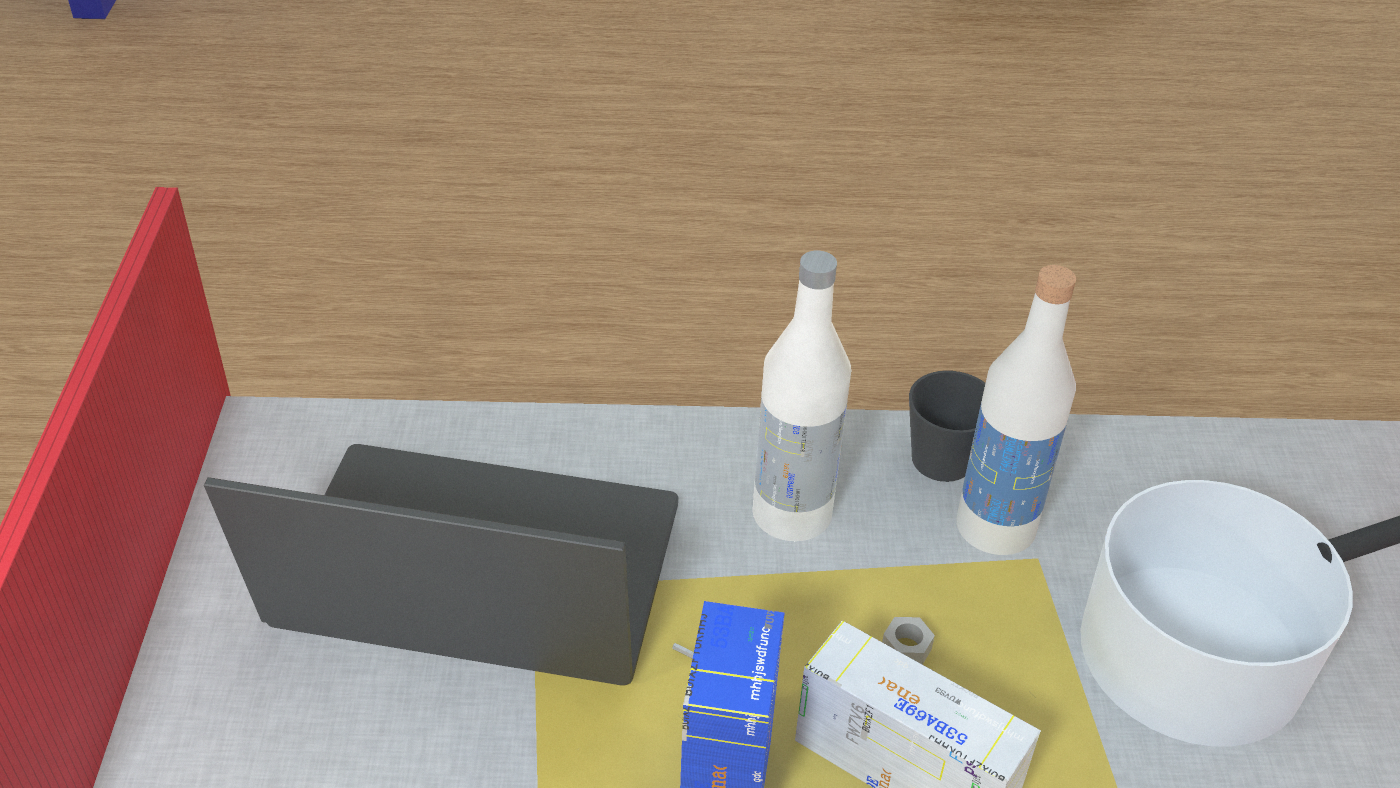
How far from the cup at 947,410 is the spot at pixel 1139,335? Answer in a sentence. The 3D distance between the spot at pixel 1139,335 and the cup at 947,410 comes to 1.22 metres.
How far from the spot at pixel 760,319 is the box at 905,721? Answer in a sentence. The 3D distance between the box at 905,721 and the spot at pixel 760,319 comes to 1.50 metres.
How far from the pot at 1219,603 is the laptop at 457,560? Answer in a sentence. The 3D distance between the laptop at 457,560 and the pot at 1219,603 comes to 0.69 metres.
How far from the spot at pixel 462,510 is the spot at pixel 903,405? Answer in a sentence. The 3D distance between the spot at pixel 903,405 and the spot at pixel 462,510 comes to 1.18 metres.
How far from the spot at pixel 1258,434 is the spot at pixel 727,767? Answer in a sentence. The 3D distance between the spot at pixel 727,767 and the spot at pixel 1258,434 comes to 0.73 metres.
